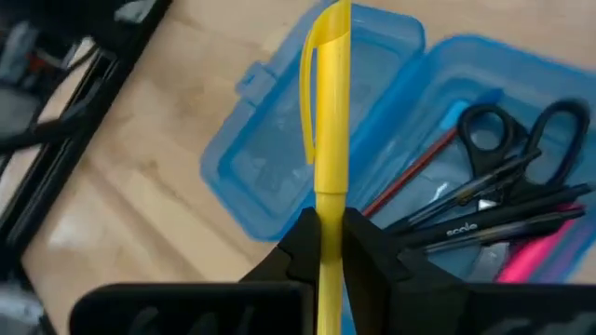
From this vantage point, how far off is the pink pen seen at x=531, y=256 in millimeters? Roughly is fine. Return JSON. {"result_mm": 181}
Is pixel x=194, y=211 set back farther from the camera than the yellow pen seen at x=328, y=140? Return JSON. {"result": true}
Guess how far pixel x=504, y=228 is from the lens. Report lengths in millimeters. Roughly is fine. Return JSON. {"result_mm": 187}
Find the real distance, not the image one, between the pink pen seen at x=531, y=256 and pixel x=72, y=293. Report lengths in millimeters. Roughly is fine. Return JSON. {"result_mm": 469}
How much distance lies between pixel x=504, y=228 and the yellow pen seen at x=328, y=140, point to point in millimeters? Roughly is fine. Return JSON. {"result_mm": 156}
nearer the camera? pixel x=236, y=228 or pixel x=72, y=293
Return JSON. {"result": "pixel x=236, y=228"}
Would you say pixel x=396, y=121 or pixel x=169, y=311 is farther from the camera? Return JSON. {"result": "pixel x=396, y=121"}
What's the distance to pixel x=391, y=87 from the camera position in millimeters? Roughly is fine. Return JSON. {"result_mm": 225}
